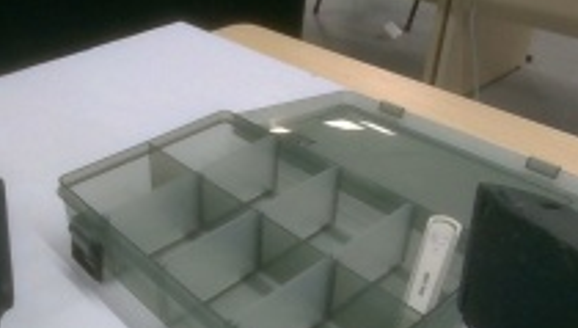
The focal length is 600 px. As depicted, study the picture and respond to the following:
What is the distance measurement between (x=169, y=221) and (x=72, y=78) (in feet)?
0.844

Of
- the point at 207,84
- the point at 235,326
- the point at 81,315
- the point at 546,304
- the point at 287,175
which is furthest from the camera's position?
the point at 207,84

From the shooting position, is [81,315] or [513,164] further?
[513,164]

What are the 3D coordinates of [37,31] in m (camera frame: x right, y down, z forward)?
(-0.473, -0.250, 1.064)

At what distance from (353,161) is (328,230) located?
7.8cm

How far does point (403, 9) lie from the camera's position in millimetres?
2836

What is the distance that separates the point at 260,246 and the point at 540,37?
7.929ft

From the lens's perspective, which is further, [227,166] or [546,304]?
[227,166]

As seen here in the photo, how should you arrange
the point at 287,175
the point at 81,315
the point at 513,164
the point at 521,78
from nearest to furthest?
the point at 81,315 → the point at 287,175 → the point at 513,164 → the point at 521,78

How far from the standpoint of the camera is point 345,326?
0.291m

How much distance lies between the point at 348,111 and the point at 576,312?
16.30 inches

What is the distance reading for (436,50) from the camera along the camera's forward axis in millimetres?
1826

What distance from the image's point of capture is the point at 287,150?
1.231 feet

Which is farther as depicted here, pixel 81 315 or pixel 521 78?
pixel 521 78

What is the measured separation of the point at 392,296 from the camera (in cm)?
26.1

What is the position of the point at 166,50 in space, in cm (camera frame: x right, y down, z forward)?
(-12.4, -11.3, 58.9)

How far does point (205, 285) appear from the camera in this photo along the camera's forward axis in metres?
0.297

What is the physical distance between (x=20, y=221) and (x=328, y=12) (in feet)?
8.285

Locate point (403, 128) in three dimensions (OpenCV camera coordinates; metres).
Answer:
(0.081, -0.026, 0.464)

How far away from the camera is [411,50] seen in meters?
2.426

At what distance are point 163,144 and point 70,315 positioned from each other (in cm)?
12.2

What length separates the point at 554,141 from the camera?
1.667 ft

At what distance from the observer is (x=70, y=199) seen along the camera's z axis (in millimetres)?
308
